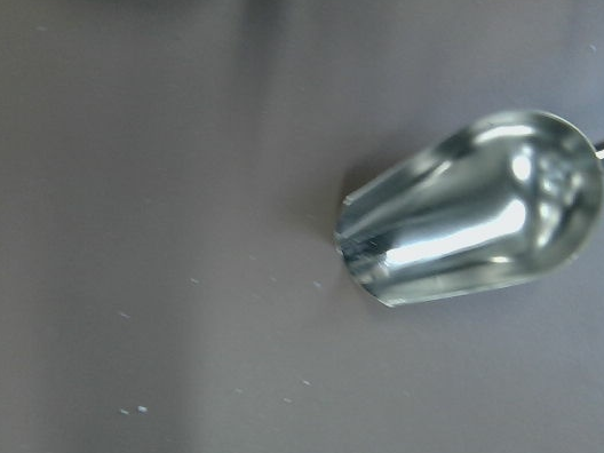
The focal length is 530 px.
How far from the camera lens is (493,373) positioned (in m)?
0.34

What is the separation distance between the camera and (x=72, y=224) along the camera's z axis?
12.46 inches

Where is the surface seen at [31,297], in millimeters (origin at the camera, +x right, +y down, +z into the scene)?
(-162, 43, 318)

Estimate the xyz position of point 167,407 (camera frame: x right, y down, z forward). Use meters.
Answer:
(-0.084, 0.113, 0.328)

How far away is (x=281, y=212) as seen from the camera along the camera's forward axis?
1.066 feet

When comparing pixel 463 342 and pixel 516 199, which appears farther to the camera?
pixel 463 342

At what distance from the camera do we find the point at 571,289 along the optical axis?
342mm

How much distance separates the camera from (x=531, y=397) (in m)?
0.34

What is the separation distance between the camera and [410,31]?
1.059 feet

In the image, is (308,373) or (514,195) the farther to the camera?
(308,373)

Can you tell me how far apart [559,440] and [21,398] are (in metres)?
0.35

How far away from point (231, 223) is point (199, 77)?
89mm

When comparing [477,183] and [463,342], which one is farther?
[463,342]

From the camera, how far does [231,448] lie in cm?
33.3

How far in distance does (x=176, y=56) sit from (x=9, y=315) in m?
0.18

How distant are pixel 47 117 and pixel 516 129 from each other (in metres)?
0.27

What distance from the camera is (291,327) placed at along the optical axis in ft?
1.08

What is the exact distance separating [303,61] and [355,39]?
0.111 feet

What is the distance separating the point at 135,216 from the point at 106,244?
0.94 inches

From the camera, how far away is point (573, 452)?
1.147 ft

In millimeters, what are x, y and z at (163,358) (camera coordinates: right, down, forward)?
(-86, 82, 326)
